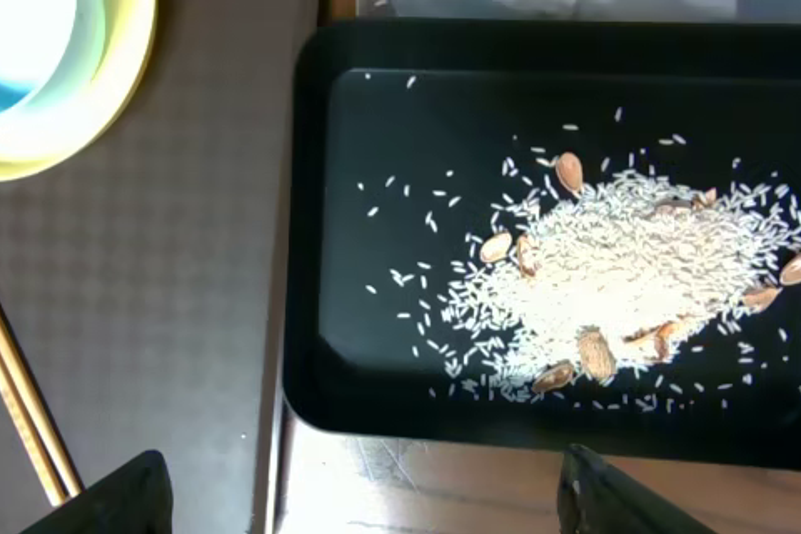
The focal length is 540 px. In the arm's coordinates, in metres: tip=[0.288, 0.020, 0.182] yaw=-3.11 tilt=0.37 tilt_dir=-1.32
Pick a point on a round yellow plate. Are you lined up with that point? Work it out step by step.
Round yellow plate: pixel (100, 100)
Where the gripper would land: (386, 339)
Error right in the image ≈ -0.147 m
Error up in the image ≈ 0.121 m
Image right, in the arm's axes = (cos(yaw), sin(yaw)) = (cos(-3.11), sin(-3.11)) = (-1.000, -0.032)
Image up, in the arm's axes = (-sin(yaw), cos(yaw)) = (0.032, -1.000)
Move = error right × image right + error up × image up = -0.147 × (-1.000, -0.032) + 0.121 × (0.032, -1.000) = (0.151, -0.116) m
Goal = tip + move = (0.288, 0.020) + (0.151, -0.116) = (0.439, -0.096) m
Length of the move = √(0.151² + (-0.116)²) = 0.190 m
Lined up (within 0.02 m)? 0.190 ≥ 0.02, so no
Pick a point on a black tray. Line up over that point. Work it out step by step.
Black tray: pixel (756, 90)
Where the gripper would land: (386, 339)
Error right in the image ≈ 0.175 m
Error up in the image ≈ 0.125 m
Image right, in the arm's axes = (cos(yaw), sin(yaw)) = (cos(-3.11), sin(-3.11)) = (-1.000, -0.032)
Image up, in the arm's axes = (-sin(yaw), cos(yaw)) = (0.032, -1.000)
Move = error right × image right + error up × image up = 0.175 × (-1.000, -0.032) + 0.125 × (0.032, -1.000) = (-0.171, -0.131) m
Goal = tip + move = (0.288, 0.020) + (-0.171, -0.131) = (0.117, -0.111) m
Length of the move = √((-0.171)² + (-0.131)²) = 0.215 m
Lined up before moving (within 0.02 m)? 0.215 ≥ 0.02, so no
